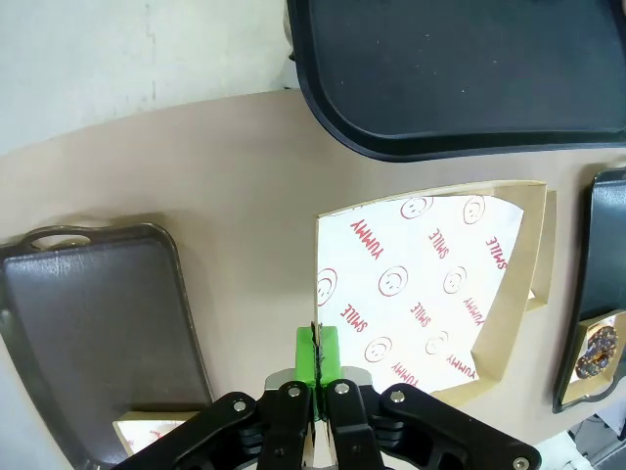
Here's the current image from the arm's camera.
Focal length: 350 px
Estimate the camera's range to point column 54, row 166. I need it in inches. around 12 inches
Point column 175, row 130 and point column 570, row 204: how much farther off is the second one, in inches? around 2 inches
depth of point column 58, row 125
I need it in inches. around 14 inches
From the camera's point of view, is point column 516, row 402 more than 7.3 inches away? yes
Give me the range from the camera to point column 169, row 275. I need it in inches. around 13 inches
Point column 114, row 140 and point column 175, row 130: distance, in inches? around 3 inches
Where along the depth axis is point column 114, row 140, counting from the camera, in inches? around 12 inches
